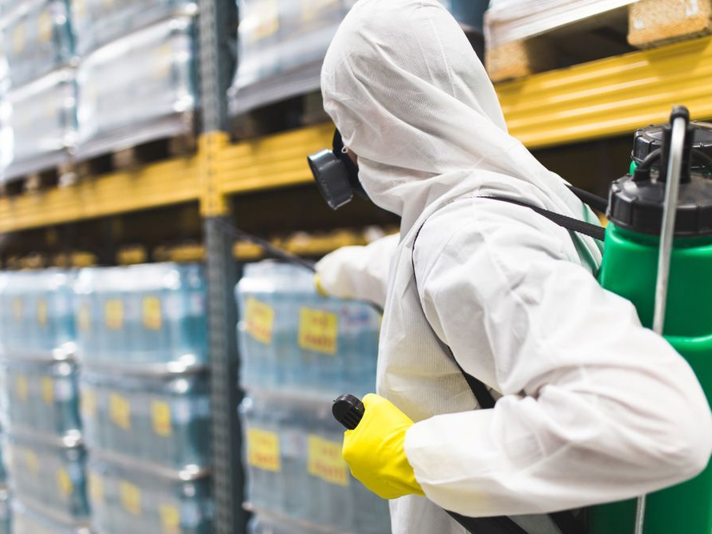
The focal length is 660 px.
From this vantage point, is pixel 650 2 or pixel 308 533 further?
pixel 308 533

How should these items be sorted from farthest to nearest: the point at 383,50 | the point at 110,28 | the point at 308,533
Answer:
the point at 110,28
the point at 308,533
the point at 383,50

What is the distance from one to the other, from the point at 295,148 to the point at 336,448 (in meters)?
0.98

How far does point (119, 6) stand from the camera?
255cm

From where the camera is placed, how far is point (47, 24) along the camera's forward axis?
2959 mm

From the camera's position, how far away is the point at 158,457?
8.56 ft

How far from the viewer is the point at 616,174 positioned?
267cm

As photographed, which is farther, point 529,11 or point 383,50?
point 529,11

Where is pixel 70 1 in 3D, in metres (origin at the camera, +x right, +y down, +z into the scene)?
(-1.28, -1.19, 2.95)

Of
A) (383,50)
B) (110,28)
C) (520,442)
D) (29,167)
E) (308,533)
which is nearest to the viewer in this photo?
(520,442)

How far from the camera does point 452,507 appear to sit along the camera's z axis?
0.94 metres

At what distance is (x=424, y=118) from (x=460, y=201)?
19 cm

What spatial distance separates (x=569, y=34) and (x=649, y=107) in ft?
0.99

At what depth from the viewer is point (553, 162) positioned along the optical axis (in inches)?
108

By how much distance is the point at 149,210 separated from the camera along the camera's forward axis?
4.42m

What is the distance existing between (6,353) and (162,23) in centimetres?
201

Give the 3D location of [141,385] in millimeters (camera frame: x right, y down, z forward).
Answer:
(-876, 484, 2682)

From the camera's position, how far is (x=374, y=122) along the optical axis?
47.1 inches

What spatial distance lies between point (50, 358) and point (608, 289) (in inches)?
114

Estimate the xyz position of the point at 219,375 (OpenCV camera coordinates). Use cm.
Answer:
(-53, 42, 255)

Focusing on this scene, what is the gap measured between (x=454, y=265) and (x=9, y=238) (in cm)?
523

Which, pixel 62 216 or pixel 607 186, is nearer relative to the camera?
pixel 607 186

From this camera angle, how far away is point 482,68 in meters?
1.23
